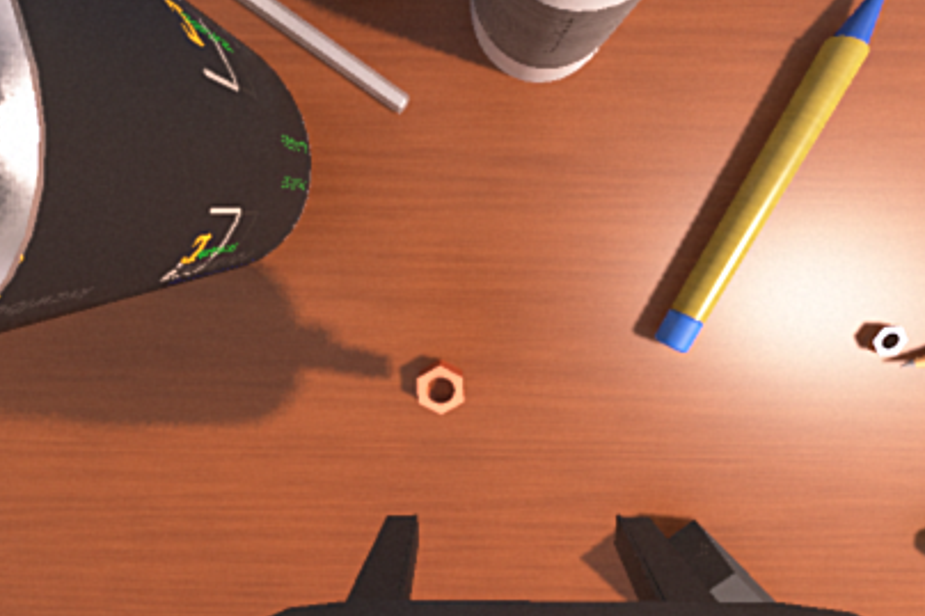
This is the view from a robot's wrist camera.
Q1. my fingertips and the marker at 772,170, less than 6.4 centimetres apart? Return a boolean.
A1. false

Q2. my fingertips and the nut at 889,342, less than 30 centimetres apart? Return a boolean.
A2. true

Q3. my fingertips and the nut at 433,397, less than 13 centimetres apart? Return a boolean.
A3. true

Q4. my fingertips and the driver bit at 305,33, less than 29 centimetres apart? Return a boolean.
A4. true

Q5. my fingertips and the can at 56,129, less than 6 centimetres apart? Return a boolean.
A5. false

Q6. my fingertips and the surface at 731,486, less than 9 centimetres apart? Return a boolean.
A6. false

